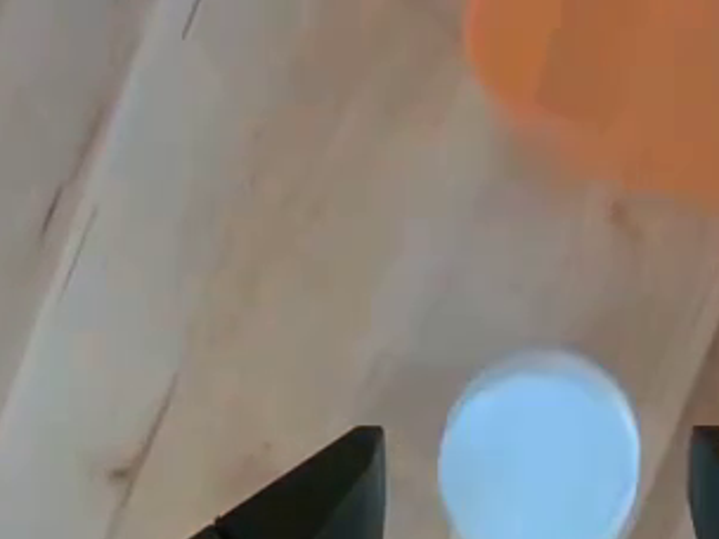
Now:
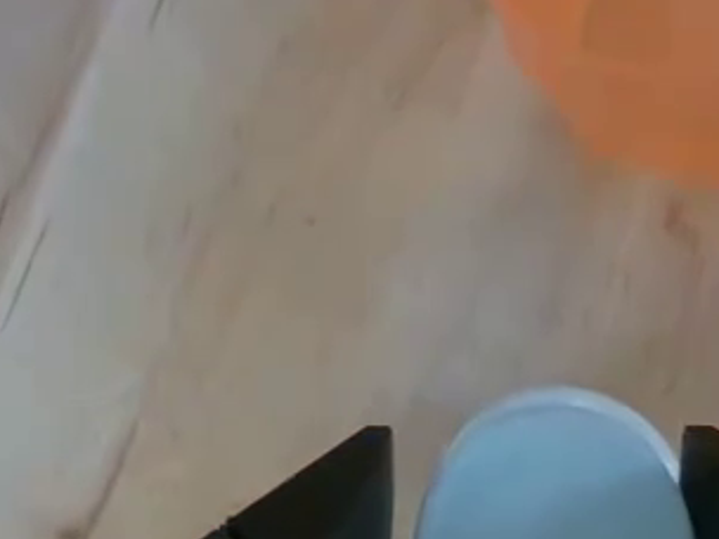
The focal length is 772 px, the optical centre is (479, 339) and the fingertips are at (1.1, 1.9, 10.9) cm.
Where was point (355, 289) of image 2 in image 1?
[359, 271]
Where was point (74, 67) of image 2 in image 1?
[116, 76]
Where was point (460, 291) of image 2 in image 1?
[445, 274]
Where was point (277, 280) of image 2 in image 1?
[293, 262]
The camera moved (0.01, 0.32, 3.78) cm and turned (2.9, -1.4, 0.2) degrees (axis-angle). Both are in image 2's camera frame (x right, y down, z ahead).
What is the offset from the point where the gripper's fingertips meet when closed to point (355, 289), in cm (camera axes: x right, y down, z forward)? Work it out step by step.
Same point in image 1: (359, 271)
Lens distortion: small
Corrected for the turn = (359, 271) rotated by (-2.9, 1.4, -0.2) degrees = (378, 311)
Disparity in x = 378 - 355 = 23 px
Pixels from centre = 378 - 479 = -101 px
Depth = (focal length * move right - pixels from centre * move ahead) / disparity = (772 * 0.01 - (-101) * 3.78) / 23 = (7.72 - (-381.78)) / 23 = 389.5 / 23 = 16.9 cm
Right of the camera = (x - centre x) * depth / focal length = (355 - 479) * 16.9 / 772 = -2.7 cm
Down from the camera = (y - centre y) * depth / focal length = (289 - 339) * 16.9 / 772 = -1.1 cm
From the fingertips = (right, down, depth) - fingertips = (-2.7, -1.1, 16.9) - (1.1, 1.9, 10.9) = (-3.8, -3.0, 6.0) cm
Is that point where the fingertips would close? no
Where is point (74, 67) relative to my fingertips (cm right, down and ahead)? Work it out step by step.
Same point in image 1: (116, 76)
Lens distortion: small
Corrected for the turn = (116, 76) rotated by (-2.9, 1.4, -0.2) degrees = (143, 123)
Disparity in x = 143 - 74 = 69 px
Pixels from centre = 143 - 479 = -336 px
Depth = (focal length * move right - pixels from centre * move ahead) / disparity = (772 * 0.01 - (-336) * 3.78) / 69 = (7.72 - (-1270.08)) / 69 = 1277.8 / 69 = 18.5 cm
Right of the camera = (x - centre x) * depth / focal length = (74 - 479) * 18.5 / 772 = -9.7 cm
Down from the camera = (y - centre y) * depth / focal length = (67 - 339) * 18.5 / 772 = -6.5 cm
From the fingertips = (right, down, depth) - fingertips = (-9.7, -6.5, 18.5) - (1.1, 1.9, 10.9) = (-10.8, -8.4, 7.6) cm
Is that point where the fingertips would close? no
